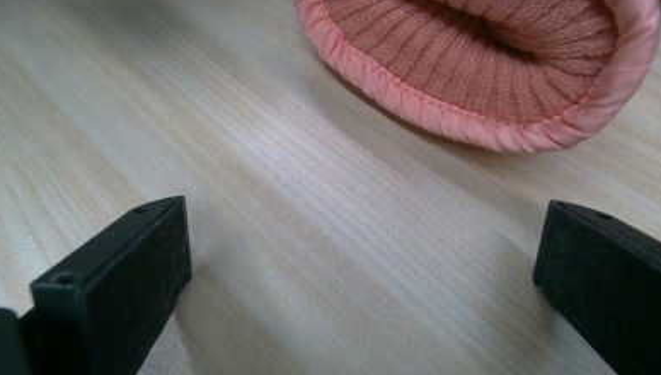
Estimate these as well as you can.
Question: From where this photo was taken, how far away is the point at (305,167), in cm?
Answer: 11.3 centimeters

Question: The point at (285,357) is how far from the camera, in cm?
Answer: 9.0 centimeters

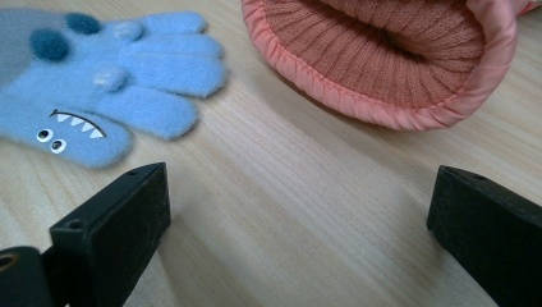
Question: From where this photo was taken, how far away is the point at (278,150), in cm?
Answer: 11.2 centimeters

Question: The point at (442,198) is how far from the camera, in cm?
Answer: 8.0 centimeters

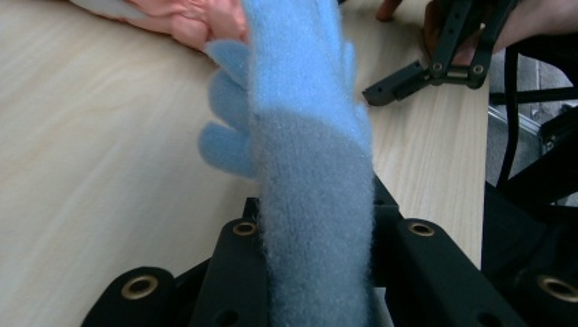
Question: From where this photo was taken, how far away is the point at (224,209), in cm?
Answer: 16.0 centimeters

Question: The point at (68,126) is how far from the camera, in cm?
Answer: 15.7 centimeters

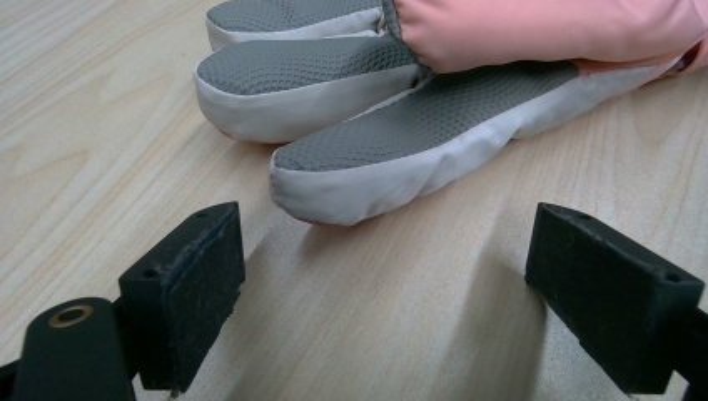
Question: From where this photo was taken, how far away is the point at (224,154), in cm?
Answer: 12.2 centimeters

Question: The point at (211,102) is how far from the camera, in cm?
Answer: 9.7 centimeters

